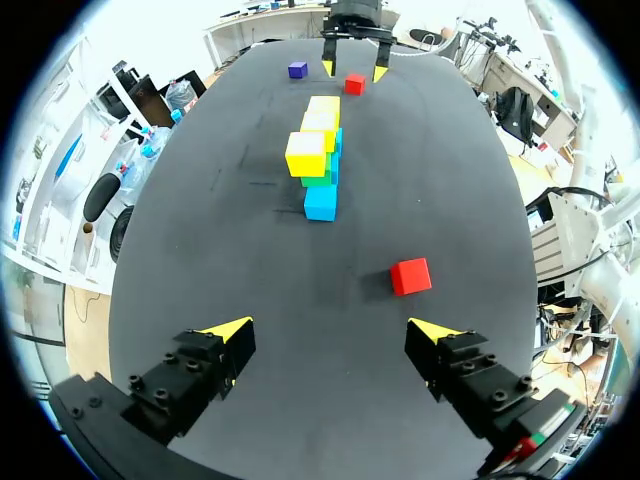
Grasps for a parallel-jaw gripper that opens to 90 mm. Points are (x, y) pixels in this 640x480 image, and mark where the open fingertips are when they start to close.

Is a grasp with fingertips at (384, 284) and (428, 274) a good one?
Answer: Yes

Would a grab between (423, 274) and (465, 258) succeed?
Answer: No

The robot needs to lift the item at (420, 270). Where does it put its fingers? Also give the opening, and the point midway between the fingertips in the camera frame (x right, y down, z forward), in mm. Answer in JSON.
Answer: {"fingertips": [[389, 245], [423, 313]], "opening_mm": 81, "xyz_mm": [80, 36, 206]}

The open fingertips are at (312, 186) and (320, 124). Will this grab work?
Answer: No

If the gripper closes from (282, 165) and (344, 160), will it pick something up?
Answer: Yes

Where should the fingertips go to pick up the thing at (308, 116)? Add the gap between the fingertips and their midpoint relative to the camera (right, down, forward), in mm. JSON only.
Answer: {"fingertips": [[283, 146], [351, 151]], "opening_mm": 69, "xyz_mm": [-13, -97, 195]}

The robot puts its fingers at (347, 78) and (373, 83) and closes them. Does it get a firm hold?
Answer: No

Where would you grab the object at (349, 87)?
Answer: [[342, 85], [369, 90]]

